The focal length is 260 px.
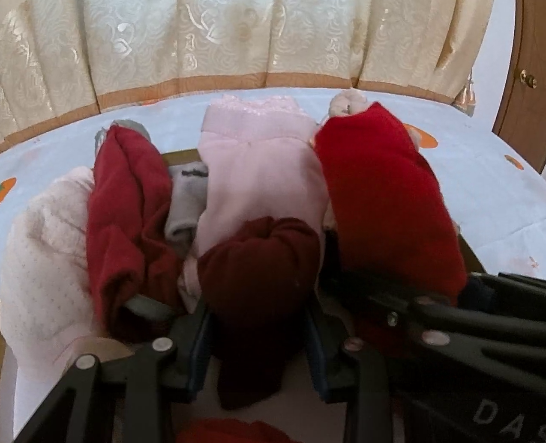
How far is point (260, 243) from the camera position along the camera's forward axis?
0.372 feet

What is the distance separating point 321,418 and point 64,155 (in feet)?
1.380

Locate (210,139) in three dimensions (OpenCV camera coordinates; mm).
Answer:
(-37, -49, 150)

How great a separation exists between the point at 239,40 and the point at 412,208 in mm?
430

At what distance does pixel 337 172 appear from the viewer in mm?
121

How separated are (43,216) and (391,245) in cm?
17.7

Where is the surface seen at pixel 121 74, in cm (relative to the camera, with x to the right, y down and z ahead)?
(-26.8, -26.8, 36.2)

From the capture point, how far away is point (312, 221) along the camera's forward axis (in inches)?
5.33

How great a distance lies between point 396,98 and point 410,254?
0.482 meters

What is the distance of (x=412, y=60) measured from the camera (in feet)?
1.360

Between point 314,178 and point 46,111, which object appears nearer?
point 314,178

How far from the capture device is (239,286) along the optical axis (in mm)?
104

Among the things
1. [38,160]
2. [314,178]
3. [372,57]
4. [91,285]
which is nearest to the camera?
[91,285]

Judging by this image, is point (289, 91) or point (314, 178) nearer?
point (314, 178)

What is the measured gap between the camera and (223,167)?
146 mm

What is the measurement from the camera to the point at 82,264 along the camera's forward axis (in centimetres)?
10.7

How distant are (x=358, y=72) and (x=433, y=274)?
1.608ft

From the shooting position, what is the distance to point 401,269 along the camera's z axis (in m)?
0.108

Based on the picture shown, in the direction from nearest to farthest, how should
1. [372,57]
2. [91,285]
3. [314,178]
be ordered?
[91,285] < [314,178] < [372,57]

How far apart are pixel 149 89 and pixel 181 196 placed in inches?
15.31

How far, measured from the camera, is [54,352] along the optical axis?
8.1 centimetres

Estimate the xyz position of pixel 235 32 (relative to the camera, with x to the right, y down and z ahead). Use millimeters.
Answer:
(-59, -326, 365)

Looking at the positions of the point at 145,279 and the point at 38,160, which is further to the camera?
the point at 38,160
